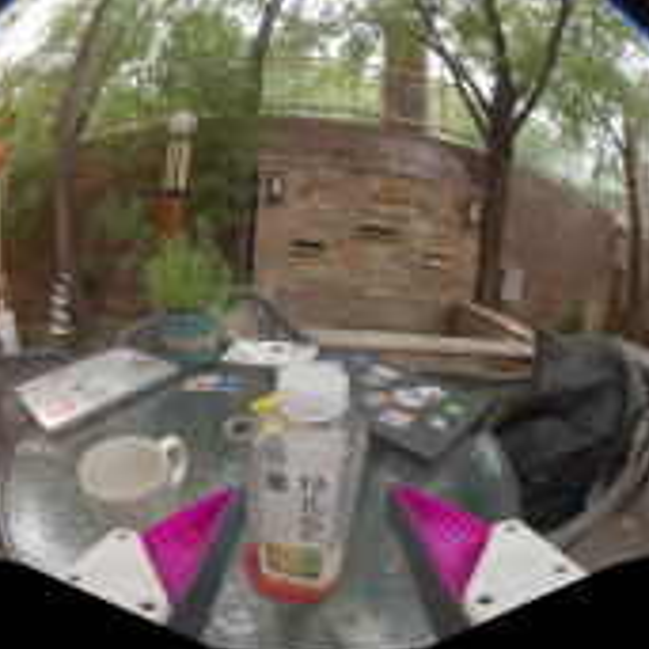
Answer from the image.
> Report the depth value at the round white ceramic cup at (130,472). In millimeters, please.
260mm.
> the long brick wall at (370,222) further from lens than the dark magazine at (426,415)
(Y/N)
Y.
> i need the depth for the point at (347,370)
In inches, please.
25.4in.
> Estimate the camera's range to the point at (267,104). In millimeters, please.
3010mm.
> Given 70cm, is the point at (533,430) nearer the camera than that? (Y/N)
Y.
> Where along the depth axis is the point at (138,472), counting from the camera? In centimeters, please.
26.3cm.
